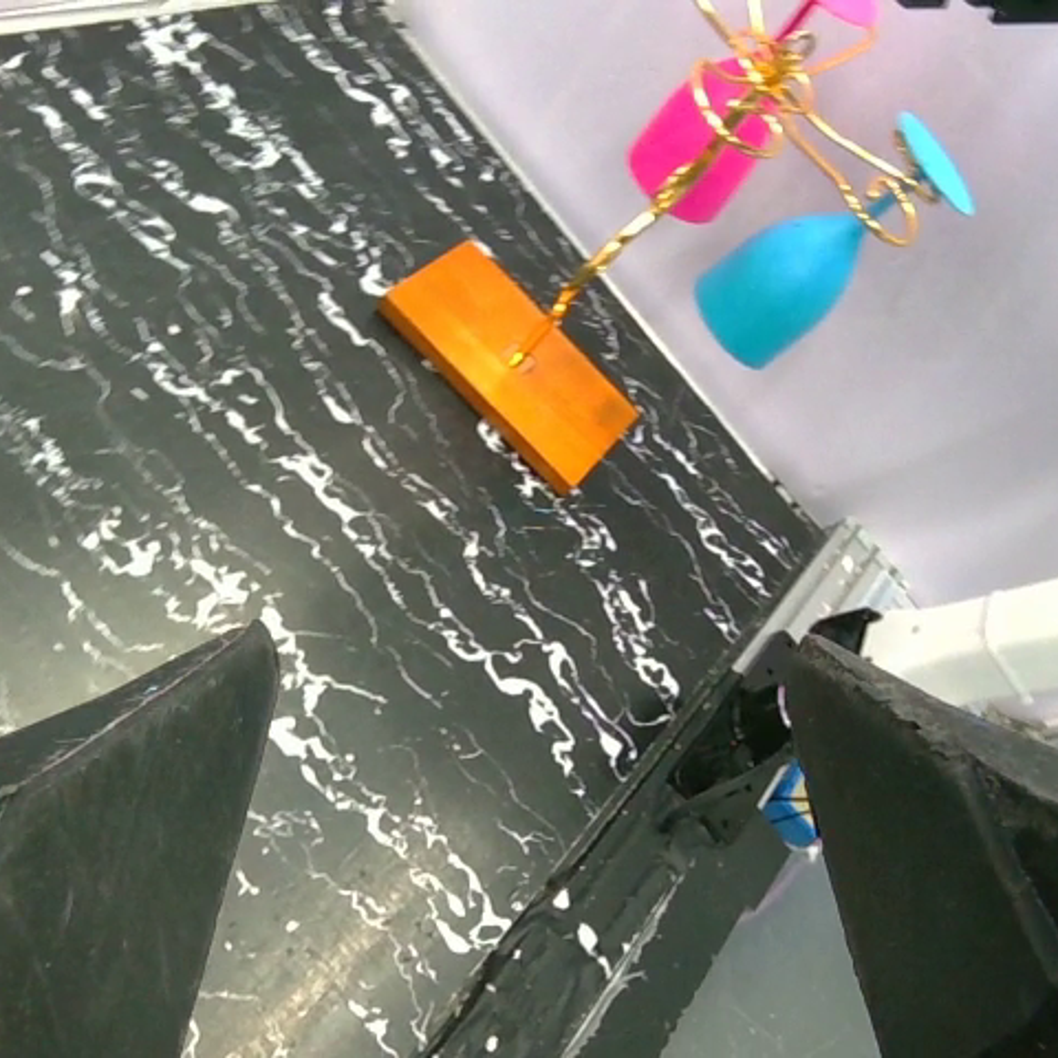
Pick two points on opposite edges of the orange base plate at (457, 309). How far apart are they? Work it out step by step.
Real span ≈ 21.0 cm
Opposite edges: (420, 269), (602, 455)
Apparent span = √((602 − 420)² + (455 − 269)²) = 260 px
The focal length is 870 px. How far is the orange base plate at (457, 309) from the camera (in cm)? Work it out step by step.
Distance = focal length × real span ÷ apparent span = 870 × 21.0 ÷ 260 = 70.3 cm
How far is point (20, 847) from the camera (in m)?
0.08
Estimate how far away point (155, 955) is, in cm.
10.4
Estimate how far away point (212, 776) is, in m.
0.12
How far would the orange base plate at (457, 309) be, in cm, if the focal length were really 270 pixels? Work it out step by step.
Distance = focal length × real span ÷ apparent span = 270 × 21.0 ÷ 260 = 21.8 cm
